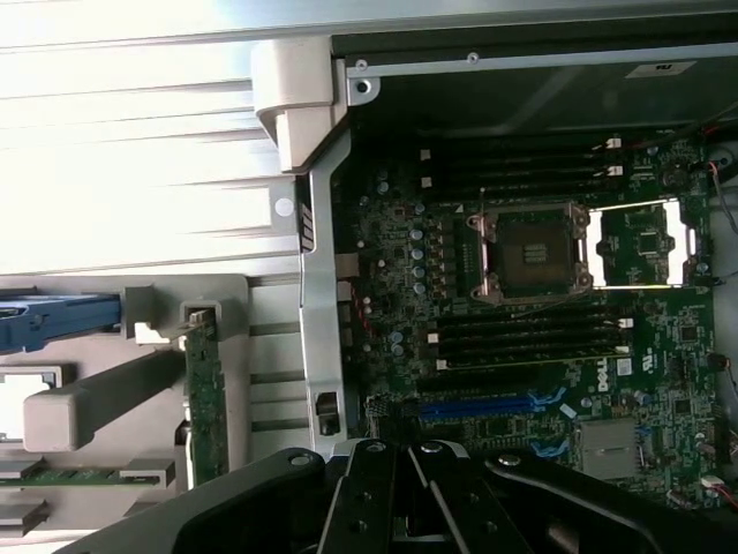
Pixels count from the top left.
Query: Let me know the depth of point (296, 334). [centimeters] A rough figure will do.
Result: 37
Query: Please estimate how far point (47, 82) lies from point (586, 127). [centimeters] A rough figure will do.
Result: 43
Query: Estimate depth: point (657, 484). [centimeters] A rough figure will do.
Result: 36
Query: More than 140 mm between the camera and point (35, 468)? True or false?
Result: true
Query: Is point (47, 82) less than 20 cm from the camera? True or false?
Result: false
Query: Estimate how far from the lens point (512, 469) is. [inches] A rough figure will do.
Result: 4
